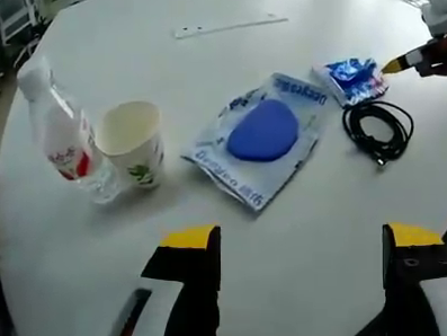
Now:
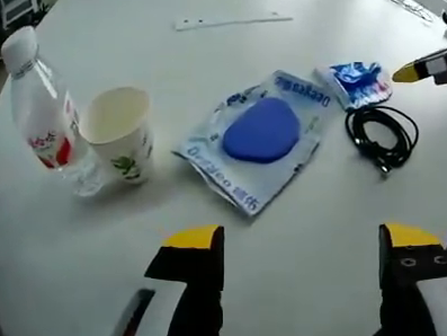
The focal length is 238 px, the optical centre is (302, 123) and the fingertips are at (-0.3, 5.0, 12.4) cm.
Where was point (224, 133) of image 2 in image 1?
[229, 136]
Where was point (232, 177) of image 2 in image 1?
[238, 176]
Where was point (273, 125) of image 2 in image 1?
[273, 126]
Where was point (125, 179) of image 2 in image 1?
[140, 185]
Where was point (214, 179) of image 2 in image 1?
[222, 180]
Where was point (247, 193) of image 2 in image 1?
[252, 190]
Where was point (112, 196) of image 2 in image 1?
[128, 201]
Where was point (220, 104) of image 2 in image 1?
[223, 108]
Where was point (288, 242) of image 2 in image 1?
[291, 234]
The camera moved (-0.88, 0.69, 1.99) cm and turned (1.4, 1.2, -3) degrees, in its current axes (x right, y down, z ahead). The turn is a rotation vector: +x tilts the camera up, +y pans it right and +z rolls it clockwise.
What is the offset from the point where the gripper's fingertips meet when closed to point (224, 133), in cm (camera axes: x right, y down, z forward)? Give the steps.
In image 1: (229, 136)
Lens distortion: small
Without the rotation = (229, 136) rotated by (-1.4, -1.2, 3) degrees = (223, 138)
Shift in y = 138 - 133 = 5 px, too small to triangulate
Estimated depth ~ 26.1 cm
Right of the camera ~ -8.8 cm
Down from the camera ~ 1.2 cm
Offset = (right, down, depth) - fingertips = (-8.8, 1.2, 26.1) - (-0.3, 5.0, 12.4) = (-8.5, -3.8, 13.7) cm
Between the fingers? no
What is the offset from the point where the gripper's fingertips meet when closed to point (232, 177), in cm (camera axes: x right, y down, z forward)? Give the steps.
In image 1: (238, 176)
Lens distortion: small
Without the rotation = (238, 176) rotated by (-1.4, -1.2, 3) degrees = (229, 179)
Shift in x = 229 - 232 = -3 px, too small to triangulate
Estimated depth ~ 22.7 cm
Right of the camera ~ -7.0 cm
Down from the camera ~ 5.4 cm
Offset = (right, down, depth) - fingertips = (-7.0, 5.4, 22.7) - (-0.3, 5.0, 12.4) = (-6.7, 0.4, 10.3) cm
Between the fingers? no
